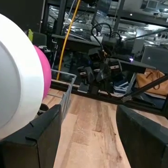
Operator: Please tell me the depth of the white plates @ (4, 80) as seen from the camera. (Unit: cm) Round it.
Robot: 21 cm.
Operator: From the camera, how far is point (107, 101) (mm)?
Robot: 666 mm.
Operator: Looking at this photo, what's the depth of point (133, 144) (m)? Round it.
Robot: 0.08 m.
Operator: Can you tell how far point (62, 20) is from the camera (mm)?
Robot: 1089 mm.
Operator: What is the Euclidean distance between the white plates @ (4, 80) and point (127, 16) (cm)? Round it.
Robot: 336 cm.
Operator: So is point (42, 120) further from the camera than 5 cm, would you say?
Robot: Yes.
